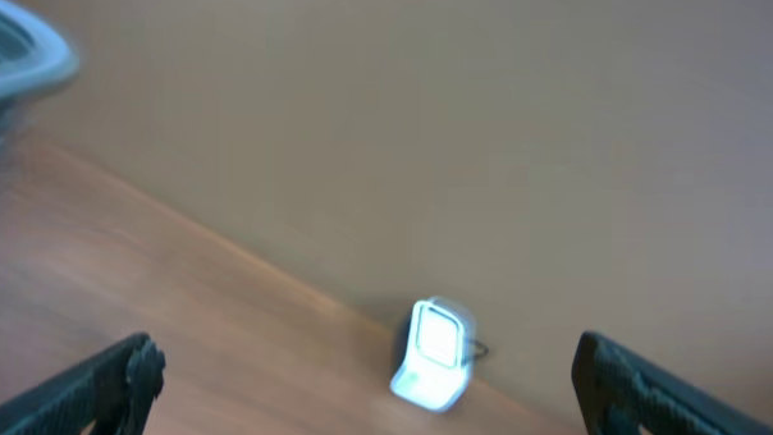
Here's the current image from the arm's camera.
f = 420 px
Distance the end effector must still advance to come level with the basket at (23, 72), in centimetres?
16.1 centimetres along the approach axis.
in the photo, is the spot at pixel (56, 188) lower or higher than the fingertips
The spot at pixel (56, 188) is higher in the photo.
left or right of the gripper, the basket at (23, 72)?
Hmm, left.
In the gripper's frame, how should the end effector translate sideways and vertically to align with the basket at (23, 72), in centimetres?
Shift 18.6 centimetres to the left and 4.0 centimetres up.
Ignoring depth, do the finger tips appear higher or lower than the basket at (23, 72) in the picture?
The finger tips are lower in the picture.
